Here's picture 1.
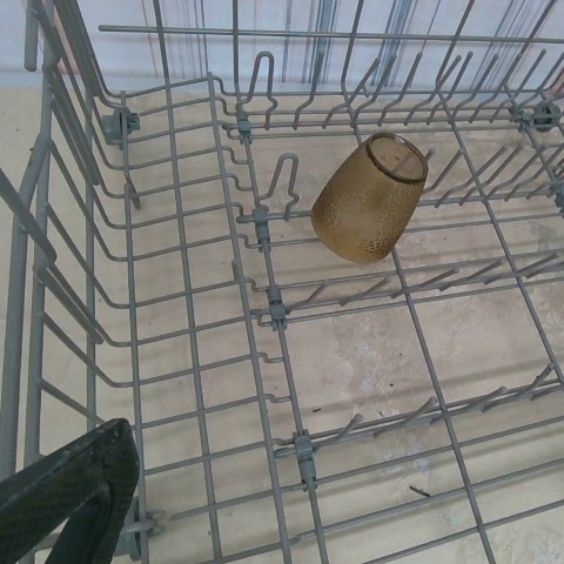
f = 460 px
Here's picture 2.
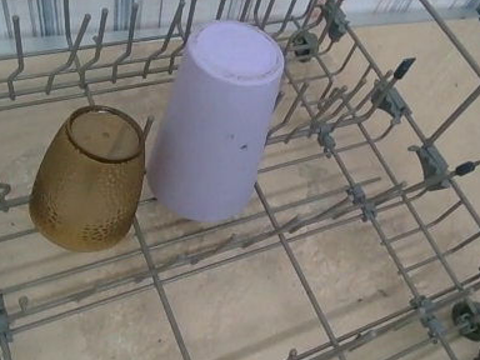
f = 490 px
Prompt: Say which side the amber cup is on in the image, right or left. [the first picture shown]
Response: right

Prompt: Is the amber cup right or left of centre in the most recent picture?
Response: left

